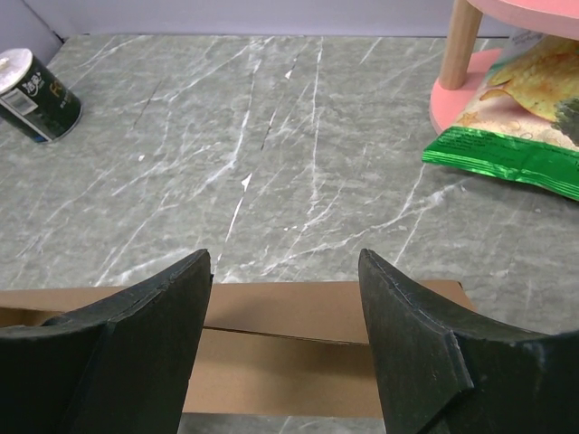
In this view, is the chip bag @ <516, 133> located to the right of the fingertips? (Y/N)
Y
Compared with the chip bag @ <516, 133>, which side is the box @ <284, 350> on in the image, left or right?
left
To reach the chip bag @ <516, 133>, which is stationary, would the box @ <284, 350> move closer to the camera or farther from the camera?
farther
